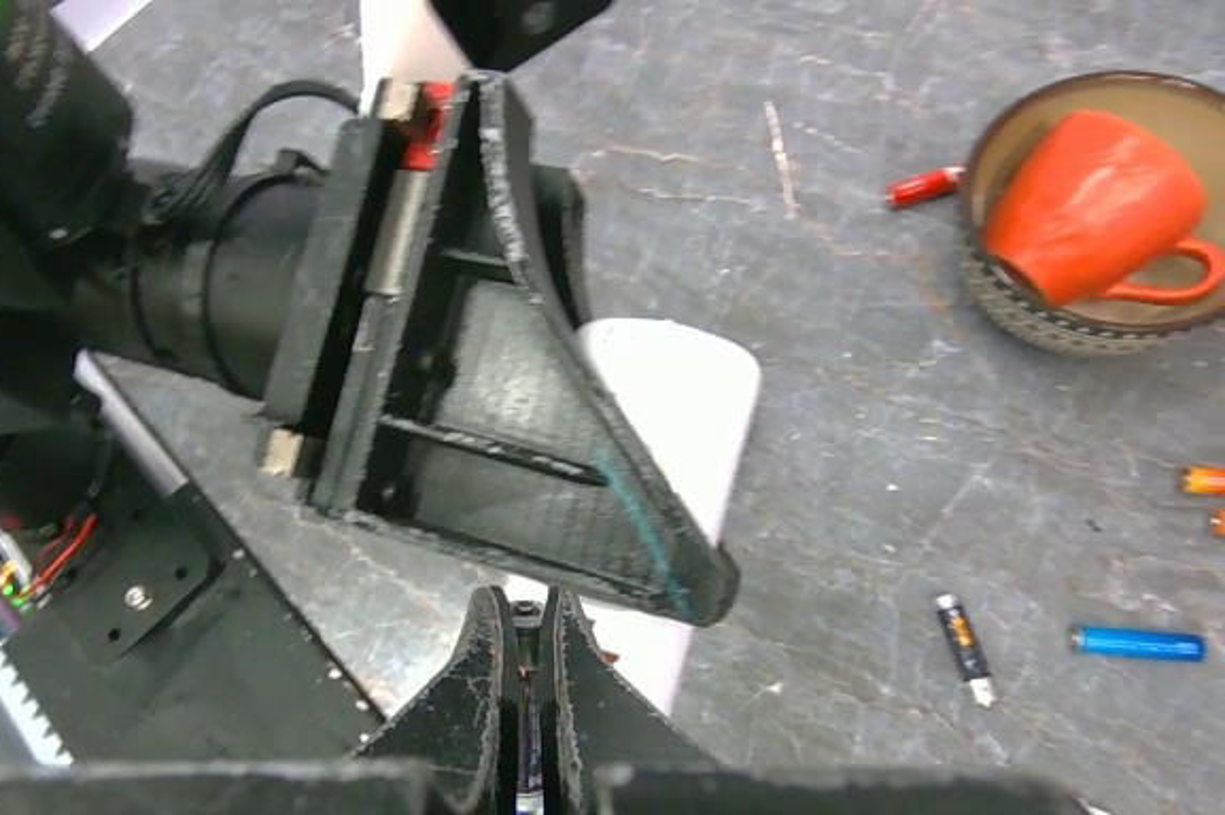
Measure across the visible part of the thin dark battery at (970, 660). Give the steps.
Physical size: about 4.4 cm
Endpoints: (944, 594), (989, 706)
Apparent size = sqrt((989 - 944)^2 + (706 - 594)^2) = 121 px
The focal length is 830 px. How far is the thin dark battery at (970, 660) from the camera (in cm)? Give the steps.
Distance from the camera = focal length * physical size / apparent size = 830 * 4.4 / 121 = 30.2 cm
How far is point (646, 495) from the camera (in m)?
0.172
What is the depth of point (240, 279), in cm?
19.4
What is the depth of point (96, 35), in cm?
50.9
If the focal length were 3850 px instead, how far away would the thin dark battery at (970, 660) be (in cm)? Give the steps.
Distance from the camera = focal length * physical size / apparent size = 3850 * 4.4 / 121 = 140.0 cm
